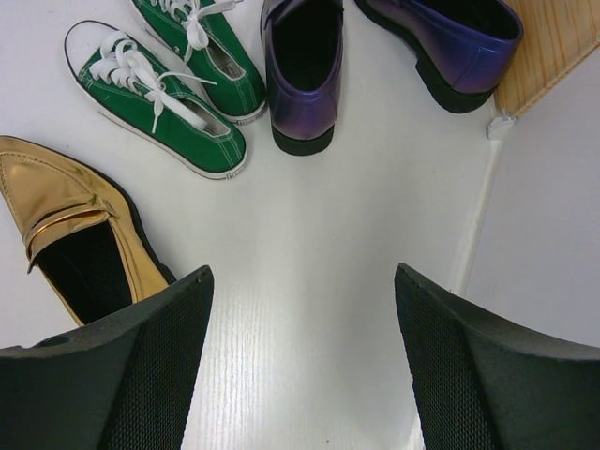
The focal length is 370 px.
Prompt: Switching this landscape shot to portrait by rotating it 90 degrees to the left, is the sneaker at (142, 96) below or above the purple shoe at (301, 30)?
Response: below

Prompt: Reading the image from its top edge downward, does the sneaker come after the shiny gold shoe at (78, 220)?
Response: no

Prompt: In the camera view, does sliding the purple shoe at (301, 30) toward the sneaker mean moving it right or left?
Response: left

Prompt: If the robot was trying to centre the shiny gold shoe at (78, 220), did its aim overshoot to the right?
Response: yes

